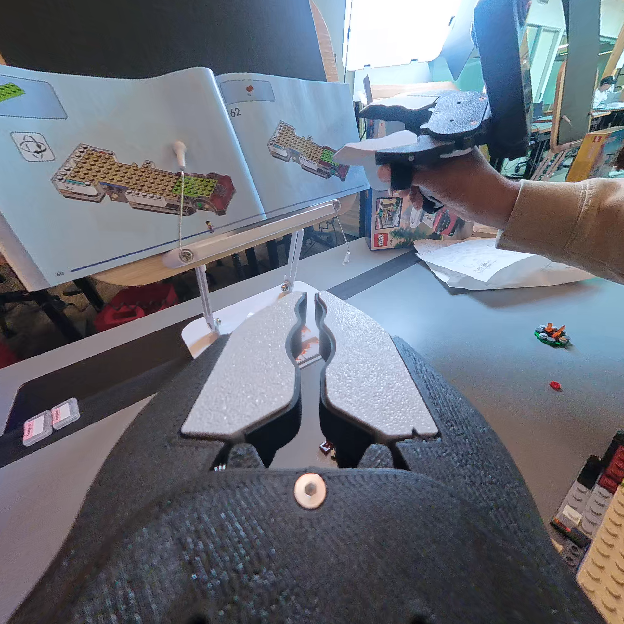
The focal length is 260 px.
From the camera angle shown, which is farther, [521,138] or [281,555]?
[521,138]

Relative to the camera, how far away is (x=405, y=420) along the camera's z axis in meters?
0.07

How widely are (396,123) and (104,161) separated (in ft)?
1.06

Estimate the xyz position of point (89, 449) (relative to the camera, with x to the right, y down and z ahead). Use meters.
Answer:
(-0.218, 0.135, 0.257)

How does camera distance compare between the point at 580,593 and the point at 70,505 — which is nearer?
the point at 580,593

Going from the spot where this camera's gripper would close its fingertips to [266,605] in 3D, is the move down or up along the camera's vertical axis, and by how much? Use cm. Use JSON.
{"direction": "down", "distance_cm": 5.1}

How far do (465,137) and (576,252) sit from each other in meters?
0.15

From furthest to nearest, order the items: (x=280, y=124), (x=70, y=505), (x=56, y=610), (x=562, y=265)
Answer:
1. (x=562, y=265)
2. (x=280, y=124)
3. (x=70, y=505)
4. (x=56, y=610)

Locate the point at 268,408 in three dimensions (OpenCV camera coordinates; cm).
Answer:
(-1.1, 2.6, 6.9)

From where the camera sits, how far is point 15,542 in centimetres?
19.9

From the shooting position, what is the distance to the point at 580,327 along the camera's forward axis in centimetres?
33.2

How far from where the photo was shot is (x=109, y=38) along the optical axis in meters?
0.19

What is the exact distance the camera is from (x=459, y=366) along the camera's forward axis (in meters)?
0.30

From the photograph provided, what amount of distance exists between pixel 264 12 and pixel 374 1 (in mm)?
356

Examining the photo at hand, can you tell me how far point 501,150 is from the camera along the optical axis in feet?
0.81

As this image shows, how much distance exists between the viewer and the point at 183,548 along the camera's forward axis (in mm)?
43

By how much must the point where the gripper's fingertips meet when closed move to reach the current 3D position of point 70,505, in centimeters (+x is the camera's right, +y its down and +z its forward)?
(-20.0, 16.9, 7.3)

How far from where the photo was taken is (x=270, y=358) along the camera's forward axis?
0.280ft

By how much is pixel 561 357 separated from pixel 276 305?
0.35 metres

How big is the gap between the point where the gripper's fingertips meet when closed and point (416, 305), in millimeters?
307

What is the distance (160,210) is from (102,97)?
0.263 feet

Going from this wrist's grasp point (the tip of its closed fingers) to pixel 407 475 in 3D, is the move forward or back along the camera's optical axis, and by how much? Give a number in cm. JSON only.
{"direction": "back", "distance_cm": 9.2}

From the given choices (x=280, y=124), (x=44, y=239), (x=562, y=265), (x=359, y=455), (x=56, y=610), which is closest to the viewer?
(x=56, y=610)

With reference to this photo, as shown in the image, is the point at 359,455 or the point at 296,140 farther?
the point at 296,140

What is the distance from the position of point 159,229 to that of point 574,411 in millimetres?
406

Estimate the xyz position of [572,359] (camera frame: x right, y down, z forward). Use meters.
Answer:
(0.291, 0.053, 0.293)

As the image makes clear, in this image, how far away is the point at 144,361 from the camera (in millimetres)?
356
